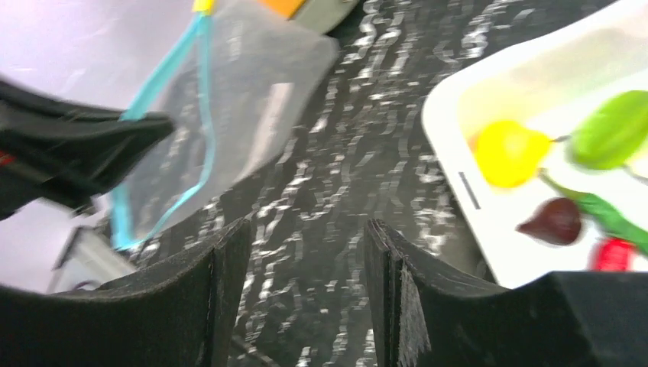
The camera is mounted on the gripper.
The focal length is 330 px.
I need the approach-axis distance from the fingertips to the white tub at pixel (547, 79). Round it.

20 centimeters.

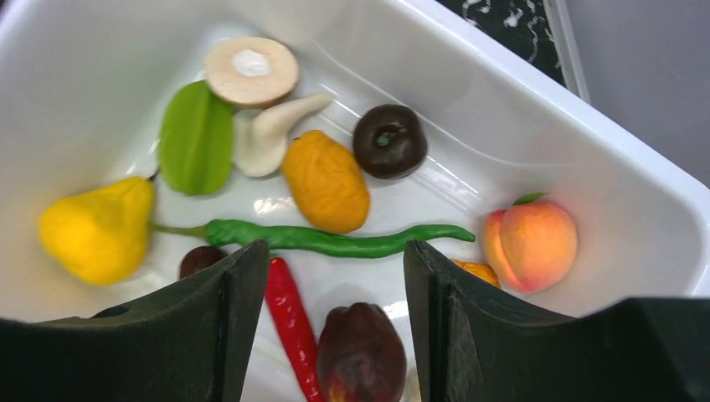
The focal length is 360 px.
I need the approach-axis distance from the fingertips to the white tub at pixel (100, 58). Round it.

15 centimeters.

